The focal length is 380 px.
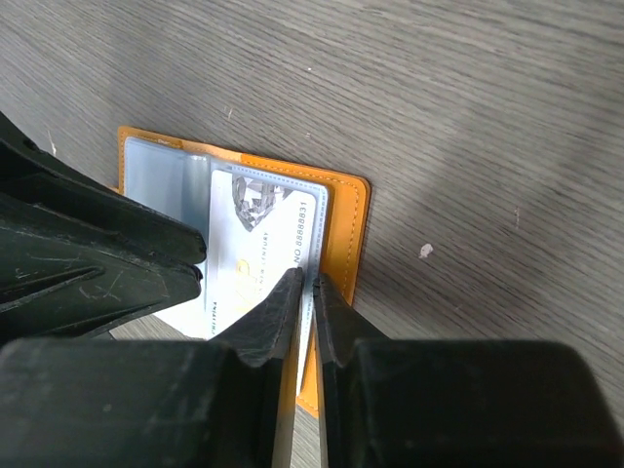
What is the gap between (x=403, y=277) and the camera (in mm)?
134

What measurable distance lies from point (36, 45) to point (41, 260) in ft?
0.696

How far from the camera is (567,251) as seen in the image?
104 millimetres

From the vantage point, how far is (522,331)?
0.376 feet

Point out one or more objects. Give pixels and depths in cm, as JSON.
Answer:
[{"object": "card", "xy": [255, 239], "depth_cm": 15.8}]

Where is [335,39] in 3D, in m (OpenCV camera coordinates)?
(0.008, -0.067, 0.131)

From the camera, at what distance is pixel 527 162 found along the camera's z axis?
0.105 m

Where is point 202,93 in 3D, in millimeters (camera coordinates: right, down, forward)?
(-51, -64, 174)

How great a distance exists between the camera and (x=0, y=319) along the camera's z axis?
0.437 feet

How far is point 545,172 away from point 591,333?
0.047m

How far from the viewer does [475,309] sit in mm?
122

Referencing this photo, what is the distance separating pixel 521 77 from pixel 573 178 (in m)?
0.031

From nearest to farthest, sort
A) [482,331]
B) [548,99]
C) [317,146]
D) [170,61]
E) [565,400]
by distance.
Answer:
[565,400] < [548,99] < [482,331] < [317,146] < [170,61]

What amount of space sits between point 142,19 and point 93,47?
52 mm

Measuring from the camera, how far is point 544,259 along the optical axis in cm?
10.7

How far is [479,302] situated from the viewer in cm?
12.0

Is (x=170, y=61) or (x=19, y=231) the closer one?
(x=19, y=231)

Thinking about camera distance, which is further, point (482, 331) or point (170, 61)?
point (170, 61)
